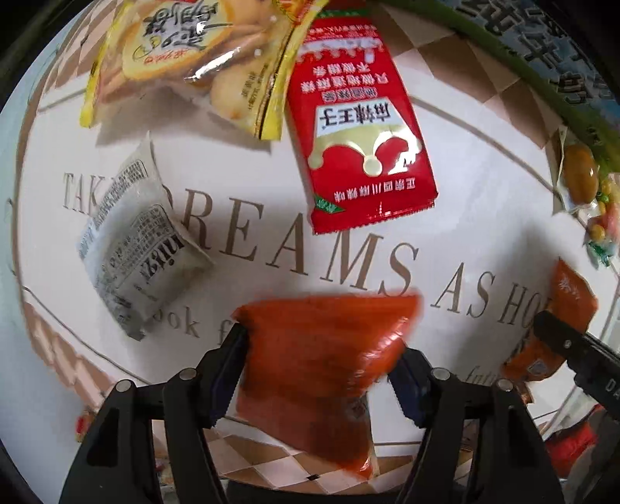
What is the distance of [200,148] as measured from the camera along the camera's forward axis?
9.3 centimetres

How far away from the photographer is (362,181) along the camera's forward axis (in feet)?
0.295

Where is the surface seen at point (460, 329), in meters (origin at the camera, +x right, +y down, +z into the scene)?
(0.081, 0.037, 0.108)

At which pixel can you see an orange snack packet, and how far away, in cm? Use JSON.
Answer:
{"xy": [322, 368], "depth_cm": 8.6}

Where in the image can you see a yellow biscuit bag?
[186, 50]

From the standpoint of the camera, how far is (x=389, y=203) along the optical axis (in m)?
0.092

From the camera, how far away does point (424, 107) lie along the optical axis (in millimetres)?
85

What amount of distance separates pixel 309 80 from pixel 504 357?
0.642 ft

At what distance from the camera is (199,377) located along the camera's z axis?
72mm

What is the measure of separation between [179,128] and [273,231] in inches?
2.81

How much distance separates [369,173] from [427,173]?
0.026 metres

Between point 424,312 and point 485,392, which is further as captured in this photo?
point 424,312

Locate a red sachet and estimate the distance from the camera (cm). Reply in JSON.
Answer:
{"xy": [360, 128], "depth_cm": 8.4}

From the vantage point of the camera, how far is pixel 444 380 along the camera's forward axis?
67mm

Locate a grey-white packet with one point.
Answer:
(136, 248)

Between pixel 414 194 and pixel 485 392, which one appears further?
pixel 414 194

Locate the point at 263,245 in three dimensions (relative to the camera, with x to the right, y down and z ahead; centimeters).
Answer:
(-2.1, -0.7, 10.2)

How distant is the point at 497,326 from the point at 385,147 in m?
0.120

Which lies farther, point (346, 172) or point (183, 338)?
point (183, 338)

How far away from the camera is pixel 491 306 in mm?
105

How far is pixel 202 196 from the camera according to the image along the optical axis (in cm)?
9.8
